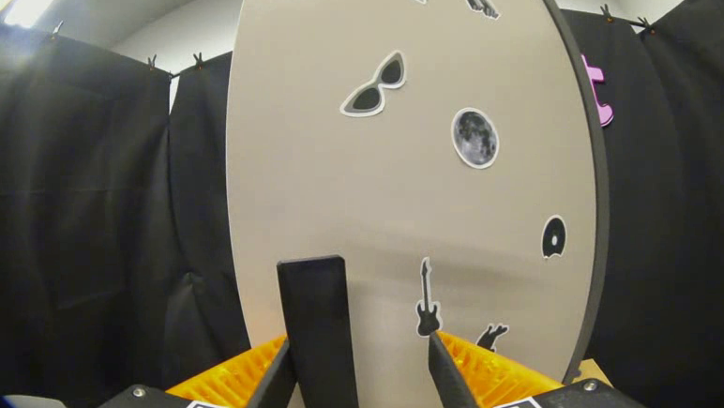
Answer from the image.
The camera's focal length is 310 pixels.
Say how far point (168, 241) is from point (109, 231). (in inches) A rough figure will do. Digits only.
10
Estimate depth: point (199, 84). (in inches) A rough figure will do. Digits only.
43
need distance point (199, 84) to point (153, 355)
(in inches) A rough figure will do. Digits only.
49
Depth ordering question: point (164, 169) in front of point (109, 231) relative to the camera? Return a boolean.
False
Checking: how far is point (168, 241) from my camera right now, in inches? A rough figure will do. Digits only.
40
